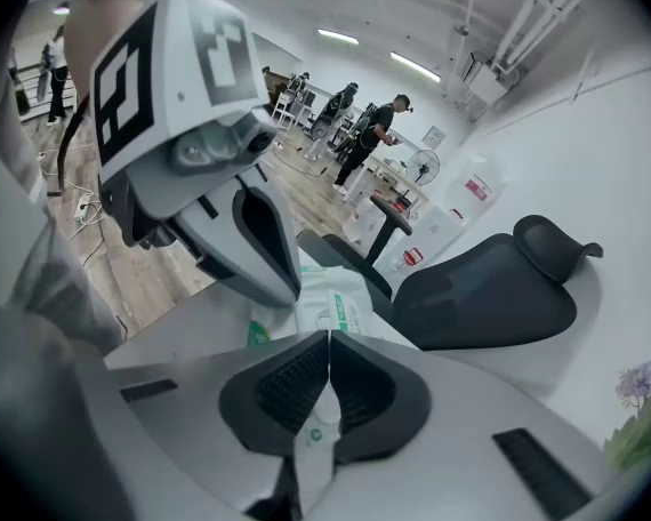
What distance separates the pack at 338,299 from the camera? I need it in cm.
around 17.5 cm

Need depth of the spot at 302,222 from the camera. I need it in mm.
around 1675 mm

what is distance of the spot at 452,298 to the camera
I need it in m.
around 0.492 m

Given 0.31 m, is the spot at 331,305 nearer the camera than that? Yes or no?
yes

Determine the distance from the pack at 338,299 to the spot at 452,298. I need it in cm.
around 52.4 cm

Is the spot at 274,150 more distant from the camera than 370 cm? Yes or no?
no

